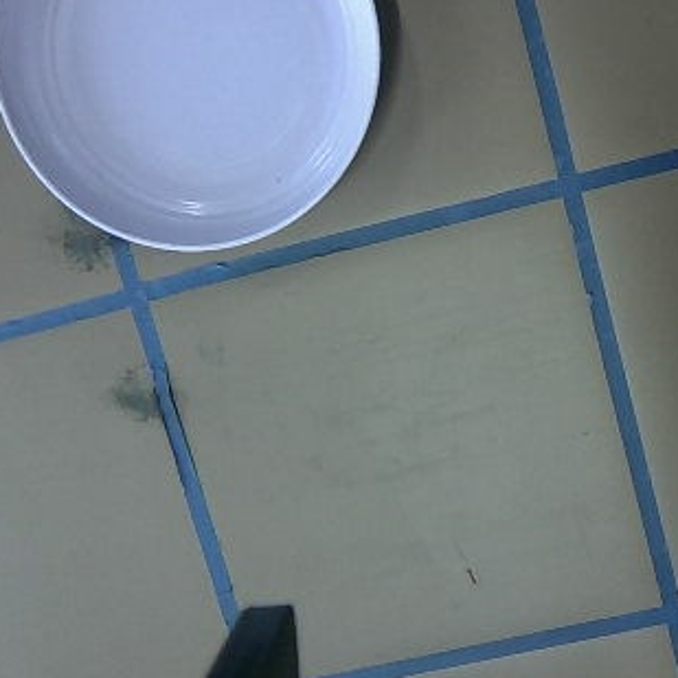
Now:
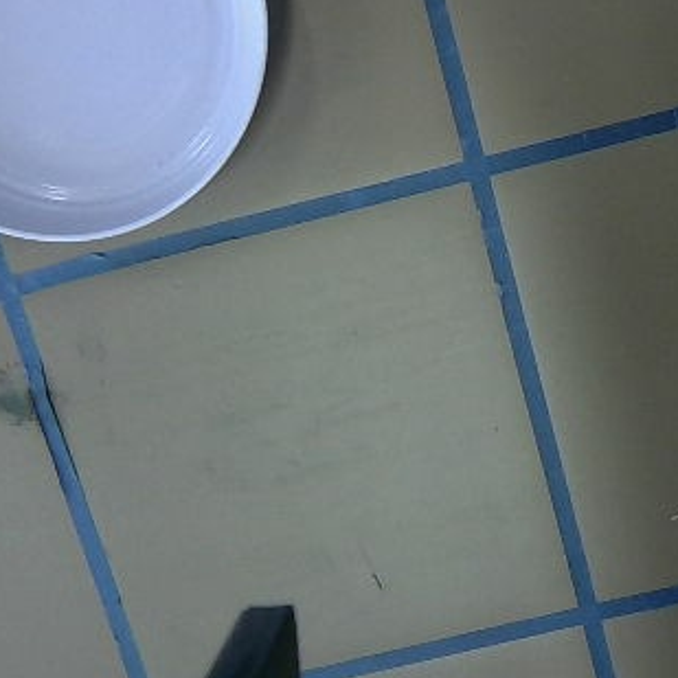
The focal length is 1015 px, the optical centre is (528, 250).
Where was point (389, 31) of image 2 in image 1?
[490, 58]
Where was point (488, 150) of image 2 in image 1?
[580, 168]
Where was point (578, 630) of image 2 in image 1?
[662, 629]
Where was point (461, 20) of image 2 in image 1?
[557, 47]
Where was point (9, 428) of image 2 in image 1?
[135, 425]
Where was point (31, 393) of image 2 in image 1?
[156, 392]
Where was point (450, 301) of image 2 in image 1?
[544, 310]
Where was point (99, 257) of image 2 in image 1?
[221, 267]
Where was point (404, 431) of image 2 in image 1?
[499, 433]
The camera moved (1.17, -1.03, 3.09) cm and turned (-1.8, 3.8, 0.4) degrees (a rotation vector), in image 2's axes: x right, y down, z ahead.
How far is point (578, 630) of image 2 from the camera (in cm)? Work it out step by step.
Same point in image 1: (662, 629)
Lens distortion: small
Without the rotation = (662, 629) rotated by (1.8, -3.8, -0.4) degrees = (595, 590)
Parallax in y = 590 − 630 = -40 px
Pixels from centre = 590 − 250 = 340 px
Depth = (focal length × move down − pixels from centre × move ahead) / parallax = (1015 × (-1.03) − 340 × 3.09) / (-40) = (-1045.45 − 1050.6) / (-40) = -2096.05 / (-40) = 52.4 cm
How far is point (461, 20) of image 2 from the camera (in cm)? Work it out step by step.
Same point in image 1: (557, 47)
Lens distortion: small
Without the rotation = (557, 47) rotated by (1.8, -3.8, -0.4) degrees = (488, 14)
Parallax in x = 488 − 461 = 27 px
Pixels from centre = 488 − 528 = -40 px
Depth = (focal length × move right − pixels from centre × move ahead) / parallax = (1015 × 1.17 − (-40) × 3.09) / 27 = (1187.55 − (-123.6)) / 27 = 1311.15 / 27 = 48.6 cm
